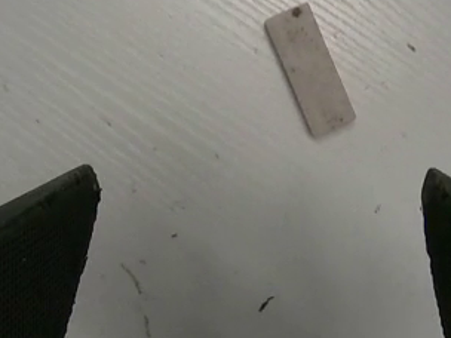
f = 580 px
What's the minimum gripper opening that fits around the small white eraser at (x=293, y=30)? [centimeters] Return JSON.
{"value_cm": 2.0}
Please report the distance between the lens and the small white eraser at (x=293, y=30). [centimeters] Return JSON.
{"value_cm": 24.5}
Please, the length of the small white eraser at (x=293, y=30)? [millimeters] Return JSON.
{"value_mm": 54}
